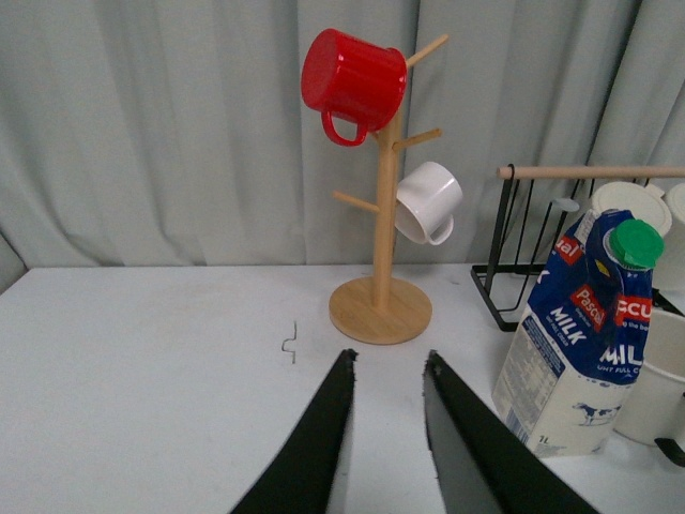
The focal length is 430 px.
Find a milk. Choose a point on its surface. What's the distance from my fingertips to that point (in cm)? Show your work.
Where the fingertips would meet: at (379, 353), depth ≈ 10.2 cm
Milk: at (582, 342), depth ≈ 30.0 cm
Ahead = object depth − fingertip depth = 30.0 − 10.2 = 19.8 cm
Right of the fingertips ≈ 16.2 cm
Down from the fingertips ≈ 3.4 cm
Straight-line distance = √(ahead² + right² + down²) = √(19.8² + 16.2² + 3.4²) = 25.8 cm
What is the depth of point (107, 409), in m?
0.402
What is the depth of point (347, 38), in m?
0.339
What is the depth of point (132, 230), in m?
0.567
